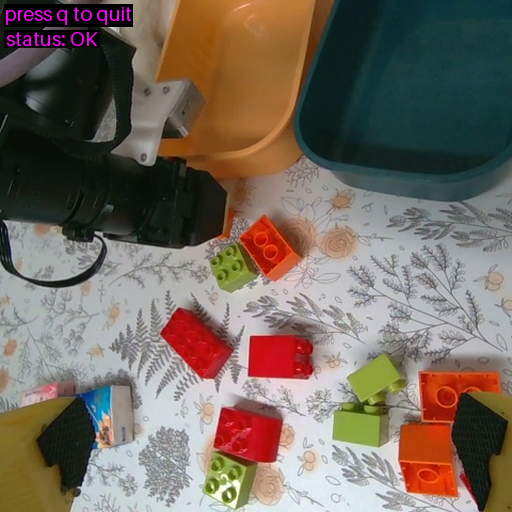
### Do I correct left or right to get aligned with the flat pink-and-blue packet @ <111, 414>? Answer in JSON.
{"answer": "left"}

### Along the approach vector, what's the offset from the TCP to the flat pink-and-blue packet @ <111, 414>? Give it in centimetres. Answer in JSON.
{"answer_cm": 20.8}

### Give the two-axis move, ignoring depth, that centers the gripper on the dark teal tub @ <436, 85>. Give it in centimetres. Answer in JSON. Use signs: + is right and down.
{"right_cm": 14.3, "down_cm": -5.4}

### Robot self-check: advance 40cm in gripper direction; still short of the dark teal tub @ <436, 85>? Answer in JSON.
{"answer": false}

